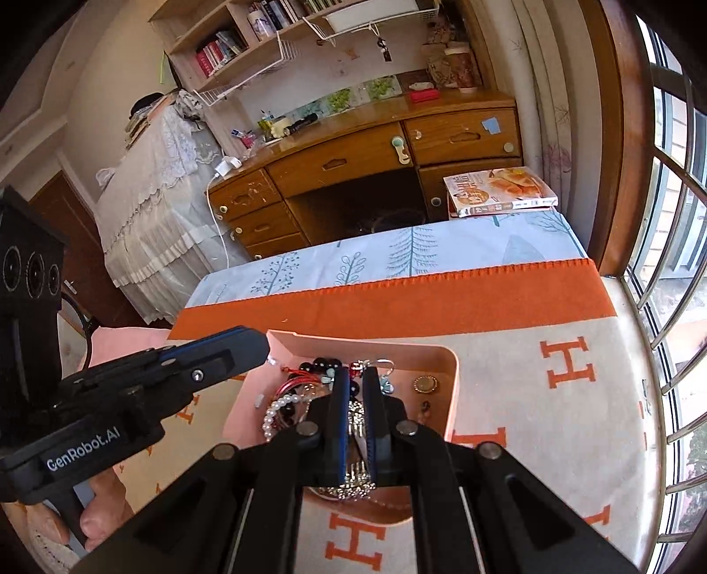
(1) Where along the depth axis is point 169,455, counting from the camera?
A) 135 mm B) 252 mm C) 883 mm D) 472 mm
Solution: B)
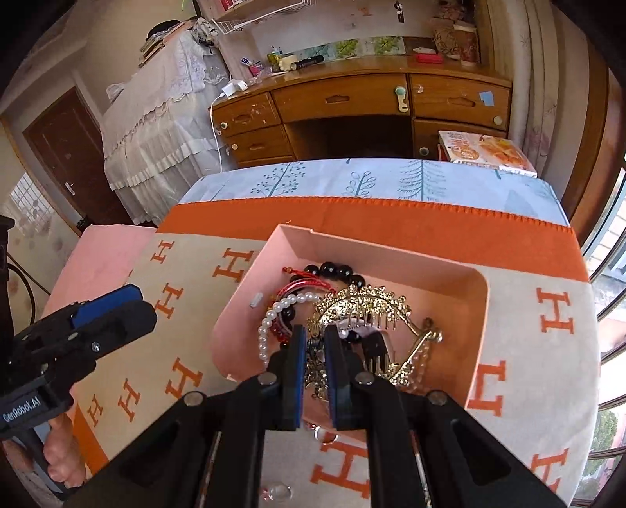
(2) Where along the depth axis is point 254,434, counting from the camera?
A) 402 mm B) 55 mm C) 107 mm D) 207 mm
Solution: B)
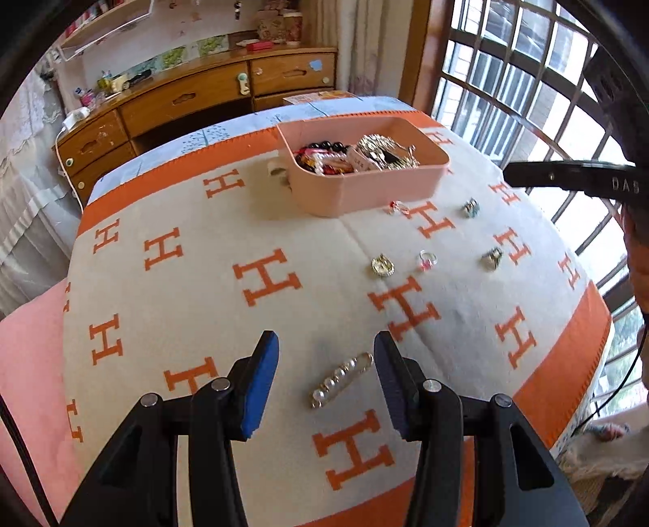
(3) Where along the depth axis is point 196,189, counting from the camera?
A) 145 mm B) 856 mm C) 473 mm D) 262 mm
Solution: D)
